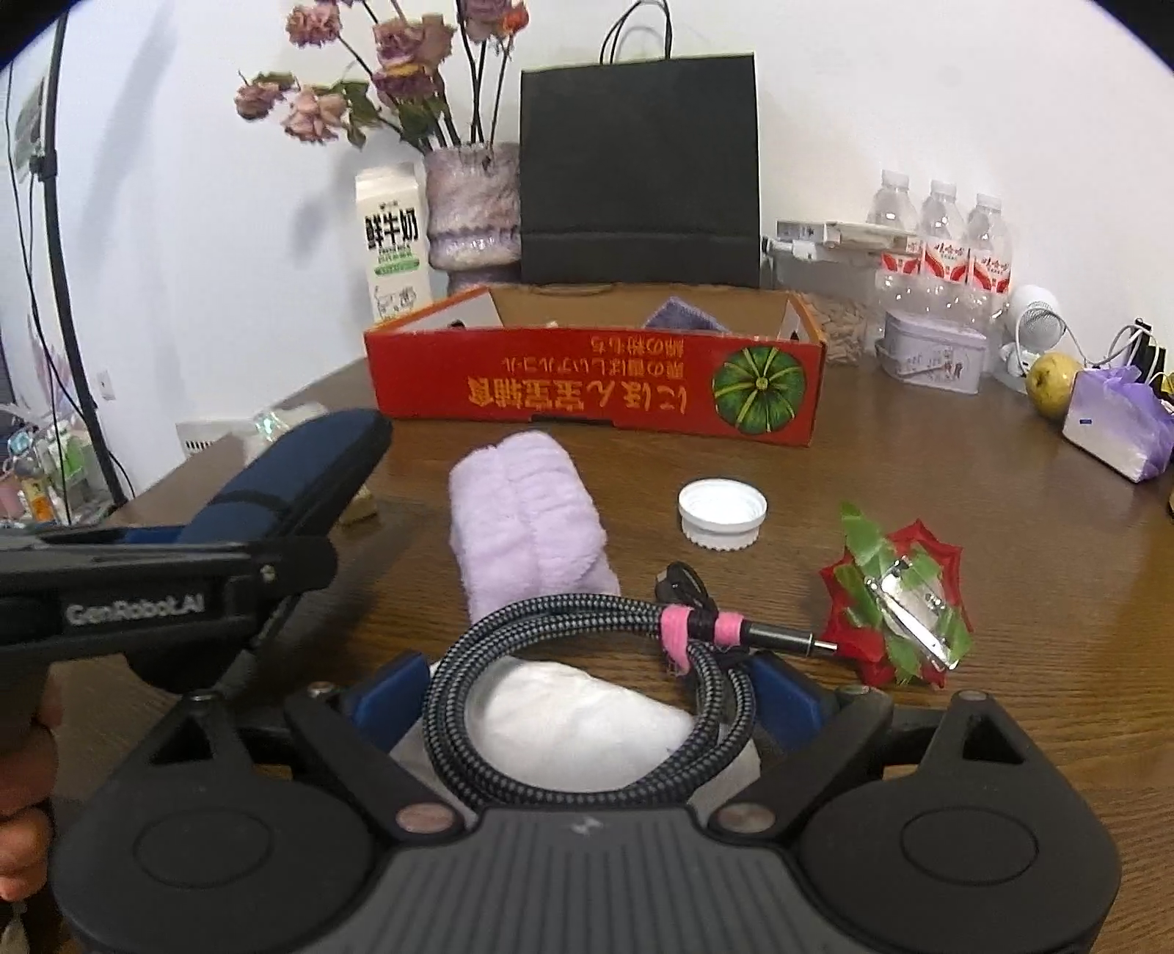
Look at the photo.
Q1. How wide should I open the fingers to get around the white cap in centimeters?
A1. 3.9

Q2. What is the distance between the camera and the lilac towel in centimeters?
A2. 20.2

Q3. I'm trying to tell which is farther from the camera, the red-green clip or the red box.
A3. red box

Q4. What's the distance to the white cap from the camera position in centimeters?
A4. 23.8

